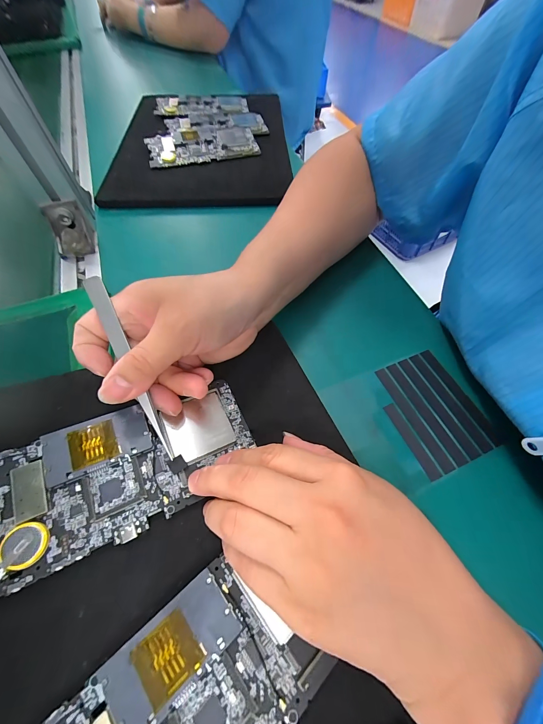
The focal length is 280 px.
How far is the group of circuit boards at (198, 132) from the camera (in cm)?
46.4
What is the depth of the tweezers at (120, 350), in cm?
17.6
